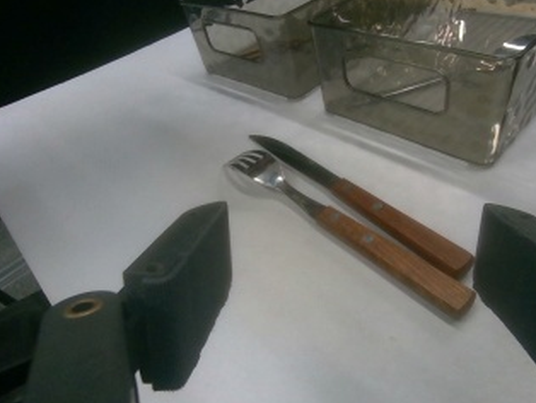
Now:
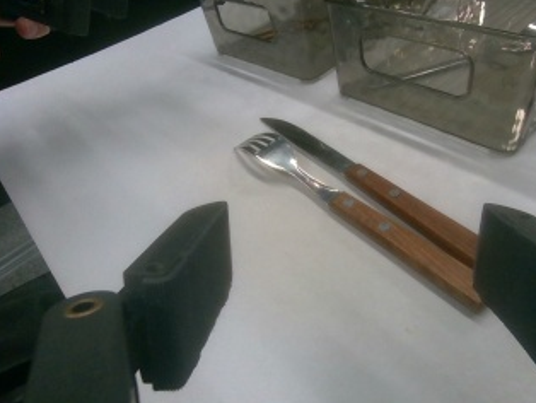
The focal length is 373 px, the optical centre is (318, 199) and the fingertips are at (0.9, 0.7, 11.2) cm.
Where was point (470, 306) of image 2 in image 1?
[450, 313]
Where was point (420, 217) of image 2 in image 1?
[403, 229]
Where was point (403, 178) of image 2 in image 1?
[386, 191]
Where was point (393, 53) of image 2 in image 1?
[376, 71]
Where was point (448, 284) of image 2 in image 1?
[429, 293]
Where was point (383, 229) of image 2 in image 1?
[367, 241]
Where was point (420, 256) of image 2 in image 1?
[403, 267]
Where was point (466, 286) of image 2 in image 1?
[446, 294]
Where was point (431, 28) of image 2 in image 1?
[408, 49]
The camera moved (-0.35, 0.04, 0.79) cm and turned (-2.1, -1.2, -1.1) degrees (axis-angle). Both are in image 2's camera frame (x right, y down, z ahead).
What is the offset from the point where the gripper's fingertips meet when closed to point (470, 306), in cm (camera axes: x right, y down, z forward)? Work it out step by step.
Same point in image 1: (450, 313)
Lens distortion: small
Corrected for the turn = (450, 313) rotated by (2.1, 1.2, 1.1) degrees = (455, 302)
Parallax in x = 455 − 470 = -15 px
Pixels from centre = 455 − 318 = 137 px
Depth = (focal length × move right − pixels from centre × move ahead) / parallax = (373 × (-0.35) − 137 × 0.79) / (-15) = (-130.55 − 108.23) / (-15) = -238.78 / (-15) = 15.9 cm
Right of the camera = (x − centre x) × depth / focal length = (470 − 318) × 15.9 / 373 = 6.5 cm
Down from the camera = (y − centre y) × depth / focal length = (306 − 199) × 15.9 / 373 = 4.6 cm
From the fingertips = (right, down, depth) − fingertips = (6.5, 4.6, 15.9) − (0.9, 0.7, 11.2) = (5.6, 3.9, 4.7) cm
Between the fingers? no
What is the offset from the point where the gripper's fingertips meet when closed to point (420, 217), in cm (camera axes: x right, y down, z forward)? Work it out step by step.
Same point in image 1: (403, 229)
Lens distortion: small
Corrected for the turn = (403, 229) rotated by (2.1, 1.2, 1.1) degrees = (411, 217)
Parallax in x = 411 − 420 = -9 px, too small to triangulate
Depth by eye ≈ 19.9 cm
Right of the camera = (x − centre x) × depth / focal length = (420 − 318) × 19.9 / 373 = 5.4 cm
Down from the camera = (y − centre y) × depth / focal length = (217 − 199) × 19.9 / 373 = 1.0 cm
From the fingertips = (right, down, depth) − fingertips = (5.4, 1.0, 19.9) − (0.9, 0.7, 11.2) = (4.5, 0.3, 8.7) cm
Between the fingers? no
